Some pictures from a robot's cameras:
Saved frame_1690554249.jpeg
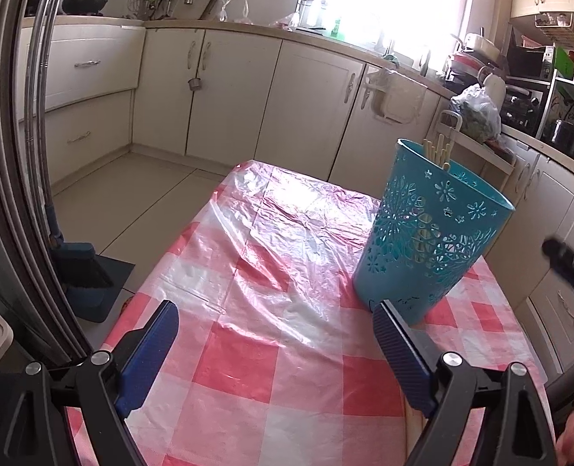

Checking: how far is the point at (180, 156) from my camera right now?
1297 mm from the camera.
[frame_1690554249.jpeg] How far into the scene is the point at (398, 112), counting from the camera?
The depth is 915 mm.
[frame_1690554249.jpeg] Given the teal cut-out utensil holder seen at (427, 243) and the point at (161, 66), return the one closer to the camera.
Going with the teal cut-out utensil holder seen at (427, 243).
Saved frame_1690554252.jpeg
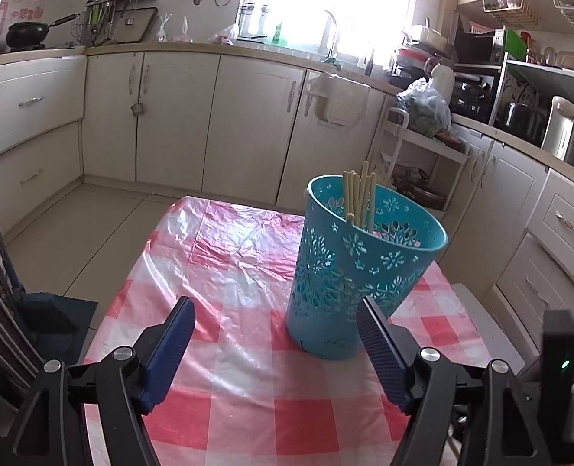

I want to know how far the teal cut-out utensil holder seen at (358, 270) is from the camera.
It's 187 mm away.
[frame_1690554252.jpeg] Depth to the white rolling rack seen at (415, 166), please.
1130 mm, roughly.
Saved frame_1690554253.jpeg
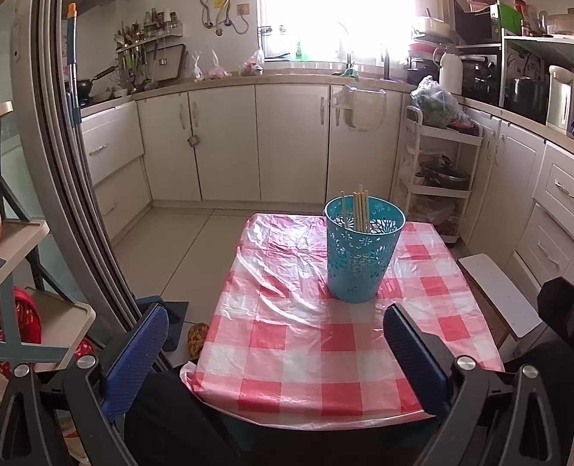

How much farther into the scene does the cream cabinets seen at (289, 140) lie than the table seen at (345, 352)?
Looks like 945 mm.
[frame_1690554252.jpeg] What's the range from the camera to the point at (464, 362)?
Estimated at 271 mm.
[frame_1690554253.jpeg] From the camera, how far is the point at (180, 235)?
Roughly 1383 mm from the viewpoint.
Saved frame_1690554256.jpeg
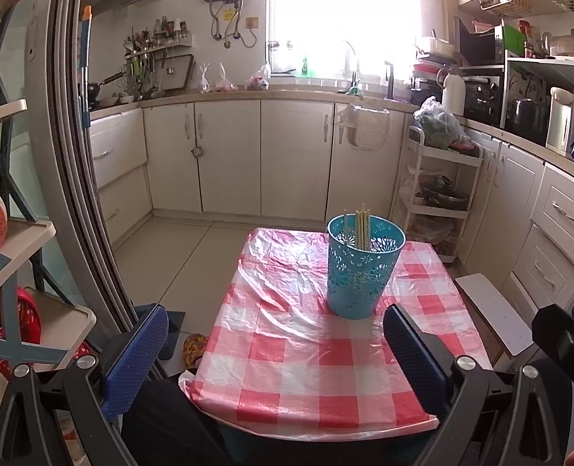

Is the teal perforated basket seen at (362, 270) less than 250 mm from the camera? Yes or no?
no
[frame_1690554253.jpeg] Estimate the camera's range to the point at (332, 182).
The point at (332, 182) sits about 1414 mm away.
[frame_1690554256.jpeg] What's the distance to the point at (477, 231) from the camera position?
Roughly 1058 mm.
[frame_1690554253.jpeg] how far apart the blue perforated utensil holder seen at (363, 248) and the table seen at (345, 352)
~161 mm
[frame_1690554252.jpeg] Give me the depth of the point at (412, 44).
It's roughly 1112 mm from the lens.
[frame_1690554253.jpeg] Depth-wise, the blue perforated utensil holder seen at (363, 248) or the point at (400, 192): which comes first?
The blue perforated utensil holder seen at (363, 248) is closer to the camera.
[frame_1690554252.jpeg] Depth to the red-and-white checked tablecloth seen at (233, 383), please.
210 mm, roughly.
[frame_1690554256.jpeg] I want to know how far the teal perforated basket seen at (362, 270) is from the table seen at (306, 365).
Straight line: 171 mm.
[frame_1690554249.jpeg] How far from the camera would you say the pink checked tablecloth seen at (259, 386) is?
Estimated at 164 mm.
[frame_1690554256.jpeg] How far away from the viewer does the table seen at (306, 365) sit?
374 mm or so.
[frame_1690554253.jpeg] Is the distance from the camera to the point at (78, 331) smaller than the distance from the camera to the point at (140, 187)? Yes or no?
yes
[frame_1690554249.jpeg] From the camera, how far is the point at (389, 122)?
Looks like 1044 mm.
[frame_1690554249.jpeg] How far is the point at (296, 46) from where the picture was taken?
The depth is 933 mm.
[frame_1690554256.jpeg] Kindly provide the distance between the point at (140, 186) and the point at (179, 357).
Best guess: 1087 mm.
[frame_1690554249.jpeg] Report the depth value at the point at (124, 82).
It's 973 mm away.
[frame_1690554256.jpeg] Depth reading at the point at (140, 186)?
I'd say 1428 mm.
